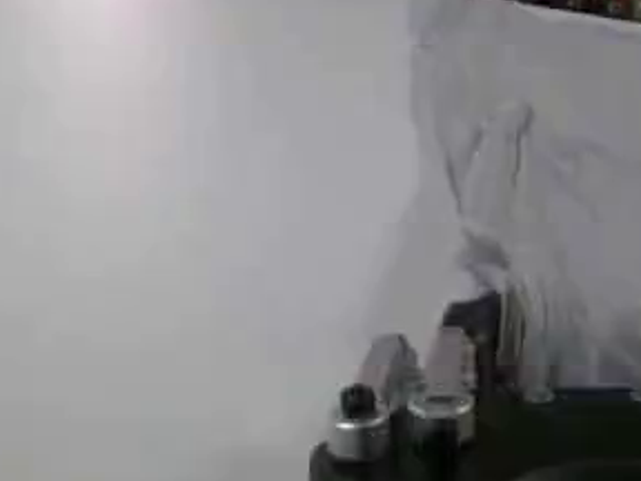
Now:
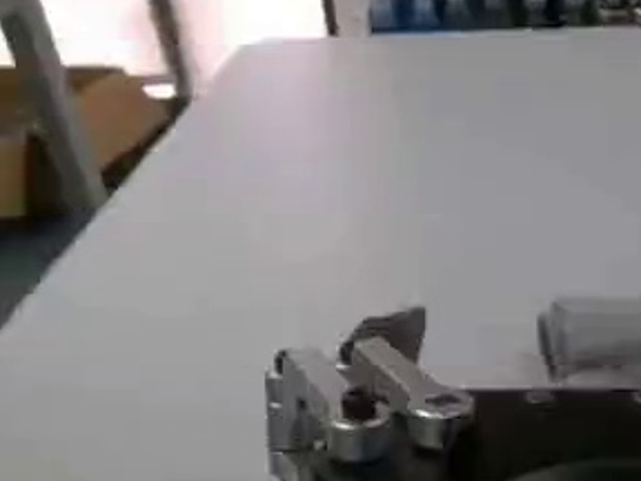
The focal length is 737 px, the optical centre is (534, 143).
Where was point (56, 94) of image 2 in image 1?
out of view
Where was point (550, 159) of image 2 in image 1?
[362, 146]
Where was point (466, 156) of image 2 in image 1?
[240, 123]
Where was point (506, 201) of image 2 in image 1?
[279, 197]
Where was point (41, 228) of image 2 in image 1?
out of view
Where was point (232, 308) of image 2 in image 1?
out of view
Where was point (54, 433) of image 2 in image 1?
out of view
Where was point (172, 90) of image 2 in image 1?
out of view
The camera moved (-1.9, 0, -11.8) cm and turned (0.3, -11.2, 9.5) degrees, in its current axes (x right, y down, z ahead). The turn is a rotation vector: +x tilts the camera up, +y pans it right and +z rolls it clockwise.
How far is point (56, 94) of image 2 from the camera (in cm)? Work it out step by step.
Match in image 1: out of view, so can't triangulate
Estimated depth ≈ 102.9 cm
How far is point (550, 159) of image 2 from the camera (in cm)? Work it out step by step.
Match in image 1: (362, 146)
Lens distortion: small
Without the rotation = (362, 146) rotated by (-0.3, 11.2, -9.5) degrees = (512, 166)
Disparity in x = 512 - 550 = -38 px
Pixels from centre = 512 - 534 = -22 px
Depth = (focal length × move right - pixels from centre × move ahead) / disparity = (737 × (-1.9) - (-22) × (-11.8)) / (-38) = (-1400.3 - 259.6) / (-38) = -1659.9 / (-38) = 43.7 cm
